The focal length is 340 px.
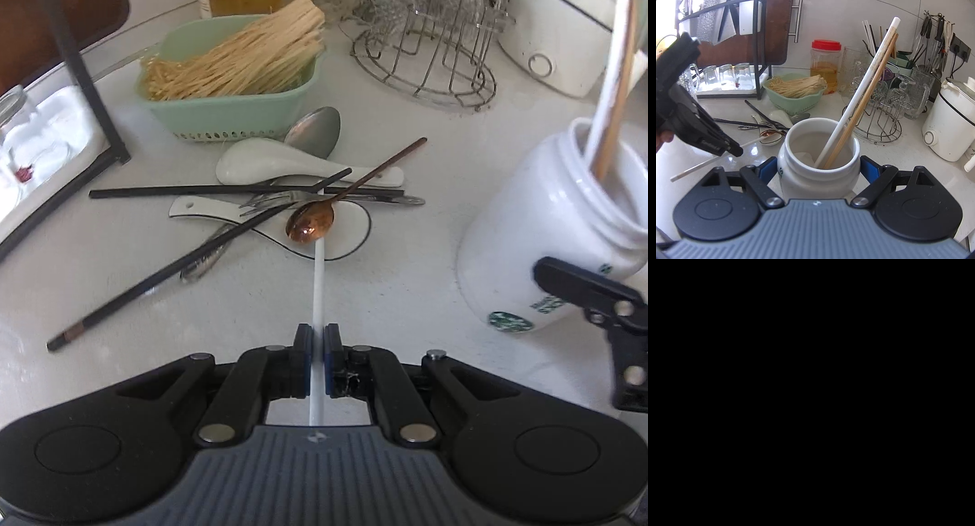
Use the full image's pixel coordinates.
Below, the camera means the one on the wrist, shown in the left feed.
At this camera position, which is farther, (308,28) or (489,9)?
(489,9)

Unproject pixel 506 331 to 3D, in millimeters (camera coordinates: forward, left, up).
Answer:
(200, -121, -46)

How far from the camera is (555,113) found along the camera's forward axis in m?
0.321

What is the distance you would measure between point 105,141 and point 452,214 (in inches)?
11.12

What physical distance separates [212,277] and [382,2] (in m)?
0.285

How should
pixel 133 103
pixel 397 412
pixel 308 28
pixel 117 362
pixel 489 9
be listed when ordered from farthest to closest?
1. pixel 489 9
2. pixel 133 103
3. pixel 308 28
4. pixel 117 362
5. pixel 397 412

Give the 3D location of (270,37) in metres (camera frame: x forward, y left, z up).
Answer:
(0.206, 0.038, 0.163)

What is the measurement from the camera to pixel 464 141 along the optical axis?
0.276 m

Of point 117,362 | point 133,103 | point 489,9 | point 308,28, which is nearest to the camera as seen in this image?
point 117,362

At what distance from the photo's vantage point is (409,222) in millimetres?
234

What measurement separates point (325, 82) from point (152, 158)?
0.174m

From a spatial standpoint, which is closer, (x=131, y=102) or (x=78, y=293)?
(x=78, y=293)

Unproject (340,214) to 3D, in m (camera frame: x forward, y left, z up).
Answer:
(0.232, -0.011, 0.033)

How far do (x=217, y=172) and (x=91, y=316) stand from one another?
13.7 centimetres

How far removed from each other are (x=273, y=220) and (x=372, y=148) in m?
0.103

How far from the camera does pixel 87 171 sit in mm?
221

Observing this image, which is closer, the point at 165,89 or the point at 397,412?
the point at 397,412

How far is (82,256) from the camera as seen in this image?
8.08 inches

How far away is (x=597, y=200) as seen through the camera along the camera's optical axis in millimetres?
103

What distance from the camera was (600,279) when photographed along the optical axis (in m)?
0.107

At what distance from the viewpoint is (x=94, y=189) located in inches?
9.03

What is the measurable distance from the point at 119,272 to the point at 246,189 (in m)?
0.107

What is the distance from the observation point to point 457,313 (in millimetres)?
208
